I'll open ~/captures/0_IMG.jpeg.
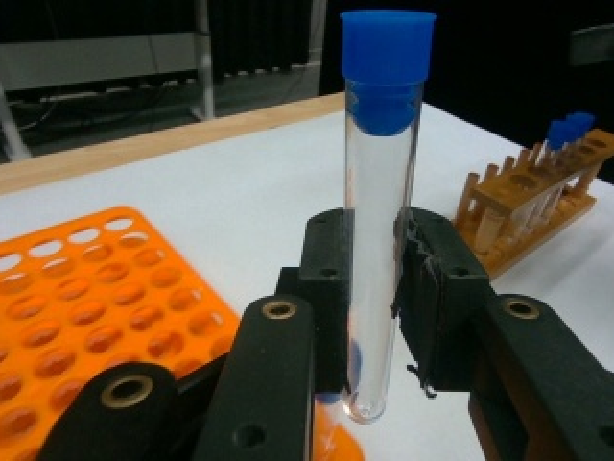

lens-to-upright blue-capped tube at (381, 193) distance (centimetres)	7
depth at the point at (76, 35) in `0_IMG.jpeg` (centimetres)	178
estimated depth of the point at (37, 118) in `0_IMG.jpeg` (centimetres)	187
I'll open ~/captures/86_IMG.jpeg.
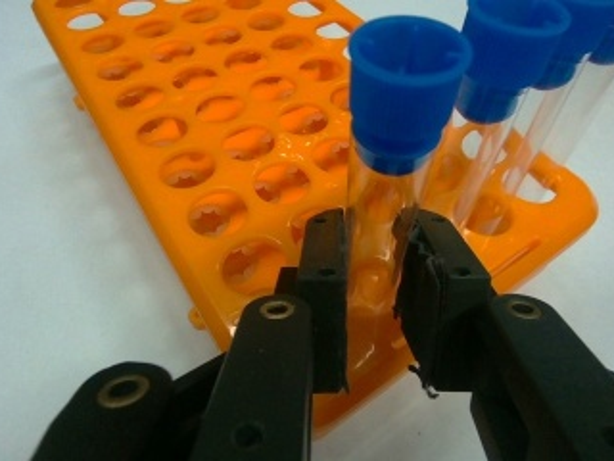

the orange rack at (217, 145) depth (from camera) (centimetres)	15
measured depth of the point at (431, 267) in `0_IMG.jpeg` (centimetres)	8
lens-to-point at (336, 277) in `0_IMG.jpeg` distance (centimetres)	8
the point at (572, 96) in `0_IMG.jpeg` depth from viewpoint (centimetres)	92
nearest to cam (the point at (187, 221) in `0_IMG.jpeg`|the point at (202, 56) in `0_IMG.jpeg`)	point at (187, 221) in `0_IMG.jpeg`
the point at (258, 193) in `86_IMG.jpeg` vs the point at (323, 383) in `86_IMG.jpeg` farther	point at (258, 193) in `86_IMG.jpeg`
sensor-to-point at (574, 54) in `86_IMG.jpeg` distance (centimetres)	8
